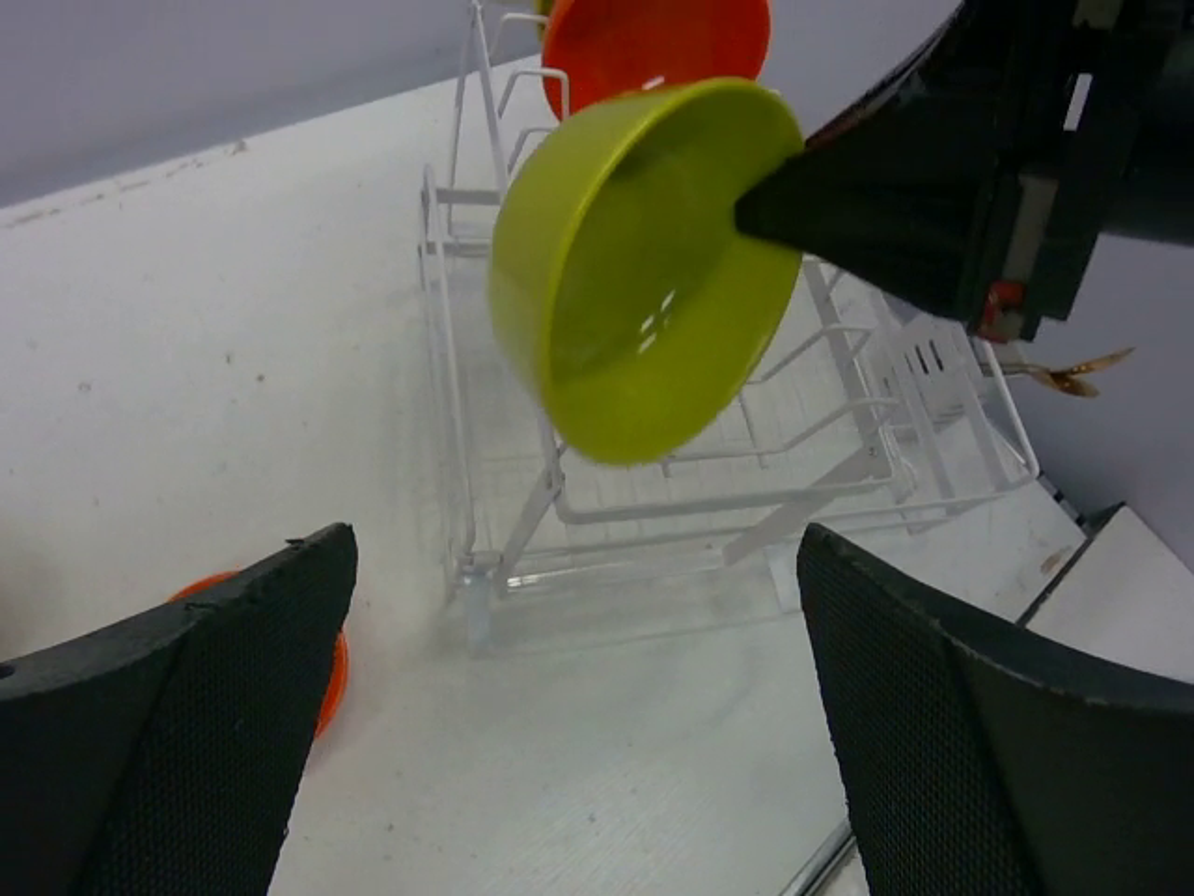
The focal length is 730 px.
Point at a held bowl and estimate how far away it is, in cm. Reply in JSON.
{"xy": [635, 280], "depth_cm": 26.6}
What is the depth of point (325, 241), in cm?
57.6
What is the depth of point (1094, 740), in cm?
6.1
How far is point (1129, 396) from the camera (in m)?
0.64
